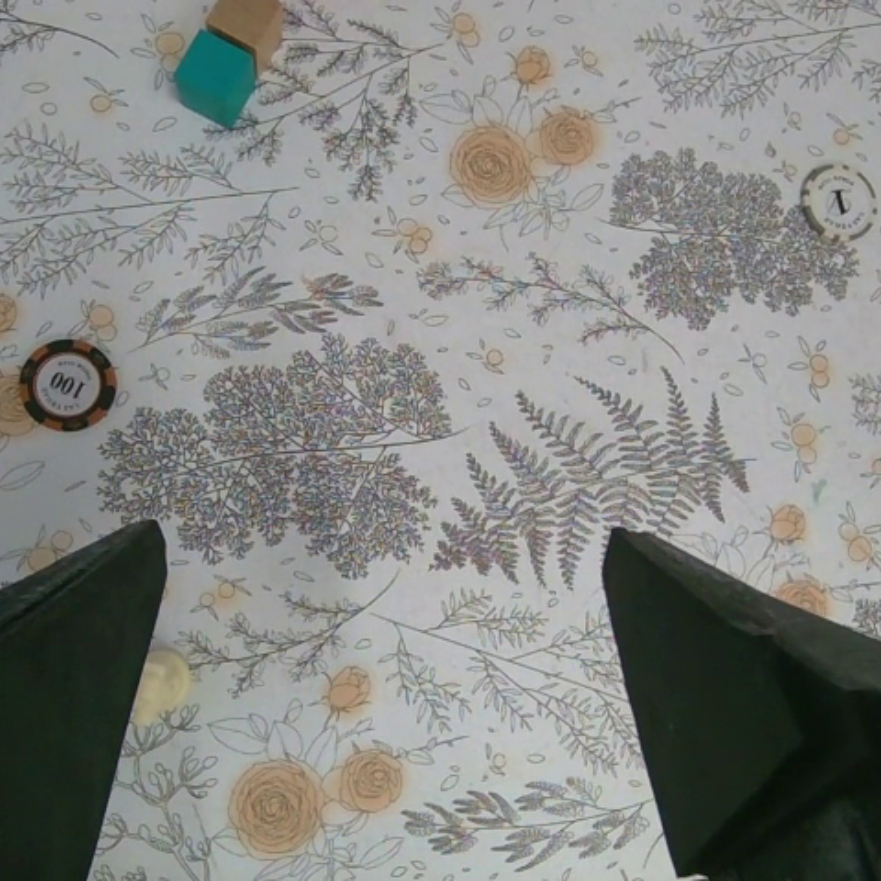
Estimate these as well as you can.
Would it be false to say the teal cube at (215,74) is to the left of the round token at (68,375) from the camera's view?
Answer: Yes.
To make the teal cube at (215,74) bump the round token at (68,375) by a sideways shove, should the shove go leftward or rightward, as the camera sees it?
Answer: Leftward.
